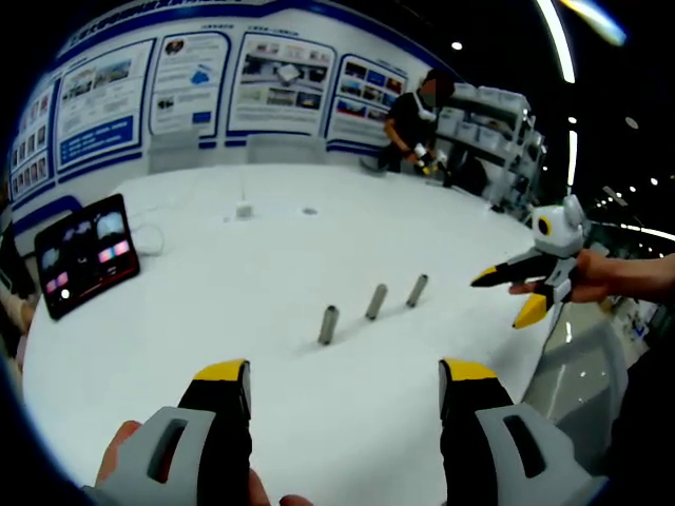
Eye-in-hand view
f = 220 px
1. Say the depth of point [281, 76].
Around 148.7 centimeters
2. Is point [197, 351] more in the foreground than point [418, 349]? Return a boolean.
True
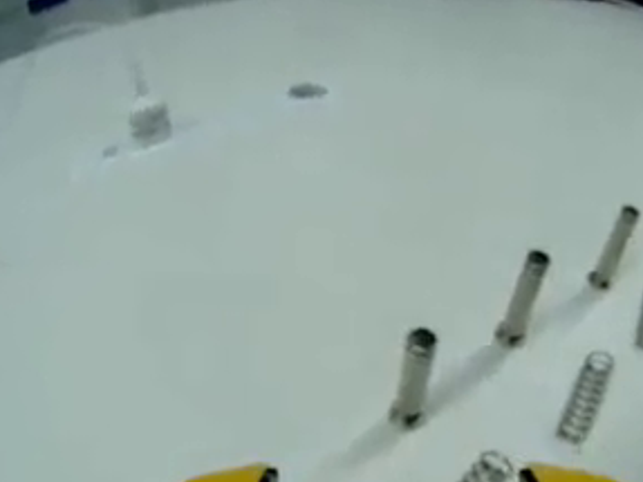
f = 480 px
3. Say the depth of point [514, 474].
Around 17.9 centimeters
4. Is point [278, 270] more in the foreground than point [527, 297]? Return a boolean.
False
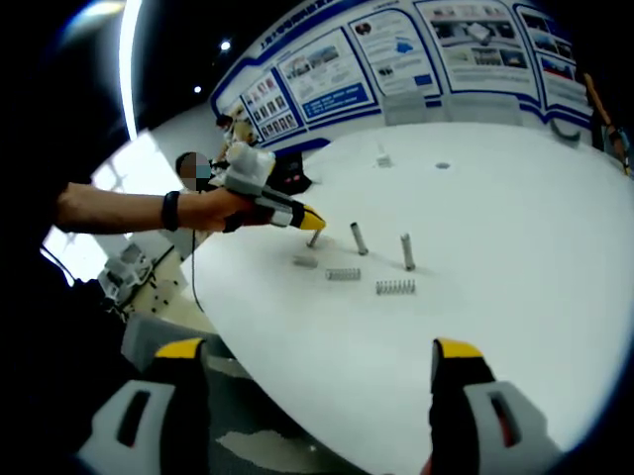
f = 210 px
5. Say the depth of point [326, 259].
Around 35.8 centimeters
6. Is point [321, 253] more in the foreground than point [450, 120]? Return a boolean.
True
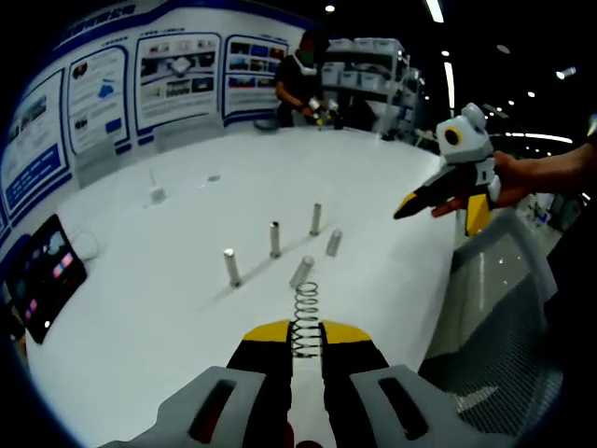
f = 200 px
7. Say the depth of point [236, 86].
Around 179.2 centimeters
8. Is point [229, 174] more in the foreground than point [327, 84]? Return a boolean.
True
